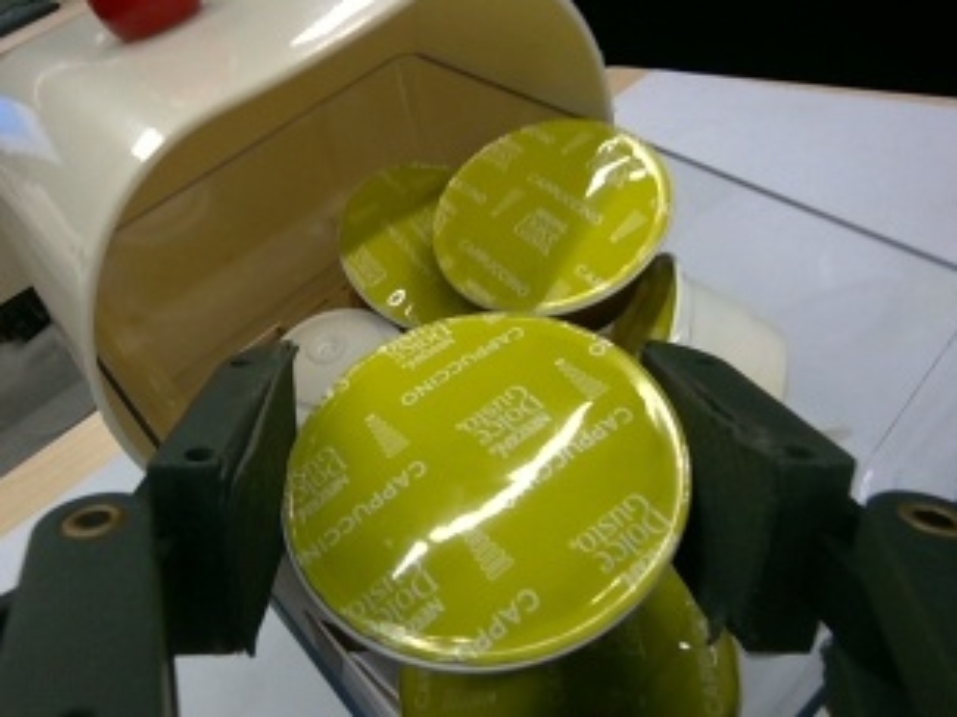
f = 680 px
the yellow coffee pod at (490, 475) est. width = 47mm
